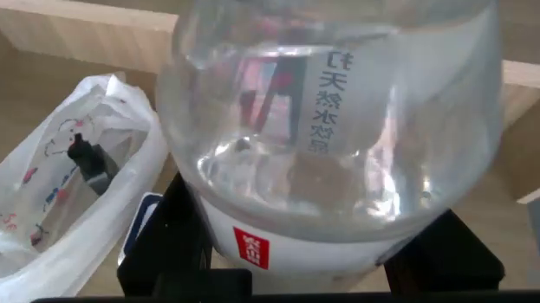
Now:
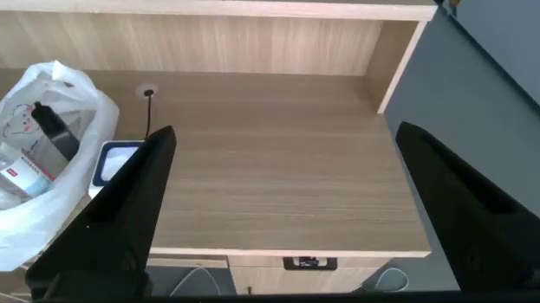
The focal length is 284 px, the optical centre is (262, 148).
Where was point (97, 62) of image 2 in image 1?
[162, 66]
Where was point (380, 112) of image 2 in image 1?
[522, 202]
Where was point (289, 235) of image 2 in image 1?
out of view
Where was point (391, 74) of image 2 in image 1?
out of view
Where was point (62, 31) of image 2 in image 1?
[129, 29]
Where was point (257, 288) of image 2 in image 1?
out of view
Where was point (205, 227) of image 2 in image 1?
out of view
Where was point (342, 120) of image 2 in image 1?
[462, 203]
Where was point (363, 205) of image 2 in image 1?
out of view
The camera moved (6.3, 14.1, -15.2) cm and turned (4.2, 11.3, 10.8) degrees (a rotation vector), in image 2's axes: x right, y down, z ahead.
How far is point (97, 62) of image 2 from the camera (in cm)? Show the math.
Same point in image 1: (162, 66)
Lens distortion: small
Corrected for the turn = (162, 66) rotated by (-4.2, -11.3, -10.8) degrees = (83, 108)
Parallax in y = 108 - 62 = 46 px
Pixels from centre = 108 - 148 = -40 px
Depth = (focal length × move down - pixels from centre × move ahead) / parallax = (284 × 14.1 - (-40) × (-15.2)) / 46 = (4004.4 - 608) / 46 = 3396.4 / 46 = 73.8 cm
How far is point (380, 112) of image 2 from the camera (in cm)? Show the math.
Same point in image 1: (522, 202)
Lens distortion: small
Corrected for the turn = (522, 202) rotated by (-4.2, -11.3, -10.8) degrees = (442, 176)
Parallax in y = 176 - 112 = 64 px
Pixels from centre = 176 - 148 = 28 px
Depth = (focal length × move down - pixels from centre × move ahead) / parallax = (284 × 14.1 - 28 × (-15.2)) / 64 = (4004.4 - (-425.6)) / 64 = 4430 / 64 = 69.2 cm
